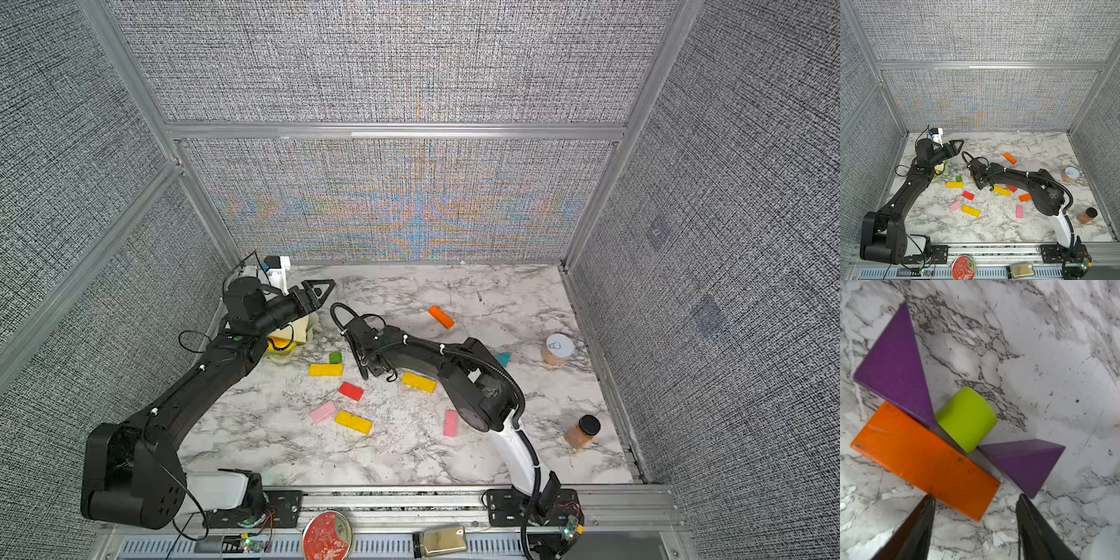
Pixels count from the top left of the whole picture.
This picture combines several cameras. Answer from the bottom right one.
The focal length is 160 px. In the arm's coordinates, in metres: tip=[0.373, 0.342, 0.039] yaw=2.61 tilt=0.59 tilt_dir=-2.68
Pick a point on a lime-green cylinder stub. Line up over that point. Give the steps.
Lime-green cylinder stub: at (966, 419)
Spot straight below the gripper: (974, 501)
Error right in the image ≈ -0.007 m
Error up in the image ≈ 0.049 m
Image right, in the arm's axes = (cos(yaw), sin(yaw)) = (cos(2.61), sin(2.61)) = (-0.862, 0.507)
Image up, in the arm's axes = (-sin(yaw), cos(yaw)) = (-0.507, -0.862)
Move = error right × image right + error up × image up = -0.007 × (-0.862, 0.507) + 0.049 × (-0.507, -0.862) = (-0.019, -0.046) m
Goal = tip + move = (0.373, 0.342) + (-0.019, -0.046) = (0.354, 0.296) m
Distance to move = √((-0.019)² + (-0.046)²) = 0.050 m
Lined up before moving (within 0.02 m)? 0.050 ≥ 0.02, so no
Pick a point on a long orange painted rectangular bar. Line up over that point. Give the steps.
Long orange painted rectangular bar: at (925, 459)
Spot straight below the gripper: (974, 501)
Error right in the image ≈ -0.030 m
Error up in the image ≈ 0.028 m
Image right, in the arm's axes = (cos(yaw), sin(yaw)) = (cos(2.61), sin(2.61)) = (-0.862, 0.507)
Image up, in the arm's axes = (-sin(yaw), cos(yaw)) = (-0.507, -0.862)
Move = error right × image right + error up × image up = -0.030 × (-0.862, 0.507) + 0.028 × (-0.507, -0.862) = (0.012, -0.039) m
Goal = tip + move = (0.373, 0.342) + (0.012, -0.039) = (0.385, 0.303) m
Distance to move = √(0.012² + (-0.039)²) = 0.041 m
Lined up before moving (within 0.02 m)? 0.041 ≥ 0.02, so no
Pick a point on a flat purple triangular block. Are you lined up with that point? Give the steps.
Flat purple triangular block: at (896, 364)
Spot straight below the gripper: (974, 501)
Error right in the image ≈ -0.044 m
Error up in the image ≈ 0.071 m
Image right, in the arm's axes = (cos(yaw), sin(yaw)) = (cos(2.61), sin(2.61)) = (-0.862, 0.507)
Image up, in the arm's axes = (-sin(yaw), cos(yaw)) = (-0.507, -0.862)
Move = error right × image right + error up × image up = -0.044 × (-0.862, 0.507) + 0.071 × (-0.507, -0.862) = (0.002, -0.084) m
Goal = tip + move = (0.373, 0.342) + (0.002, -0.084) = (0.375, 0.258) m
Distance to move = √(0.002² + (-0.084)²) = 0.084 m
Lined up (within 0.02 m)? 0.084 ≥ 0.02, so no
